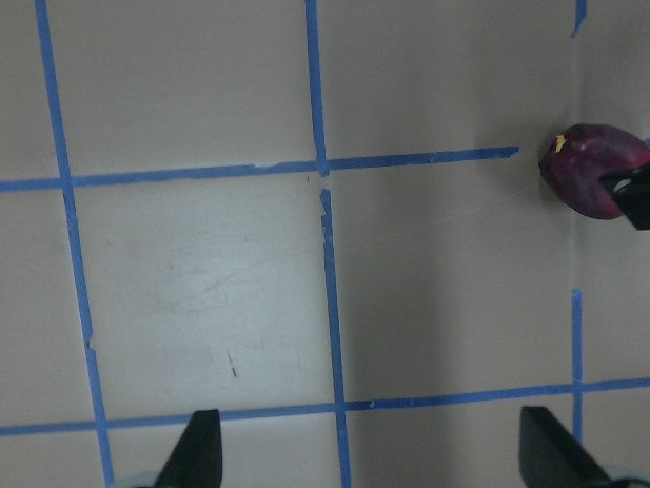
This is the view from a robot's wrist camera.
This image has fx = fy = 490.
Can you tell how far the spot at [83, 332] is from the camera? No need to be exact.
In camera coordinates, the spot at [83, 332] has a depth of 479mm.

Length of the straight line joining the spot at [83, 332] and the spot at [367, 324]? No need to be exact.
The segment joining the spot at [83, 332] and the spot at [367, 324] has a length of 277mm.

does the spot at [271, 80] sit further than 900mm away from the lens
nope

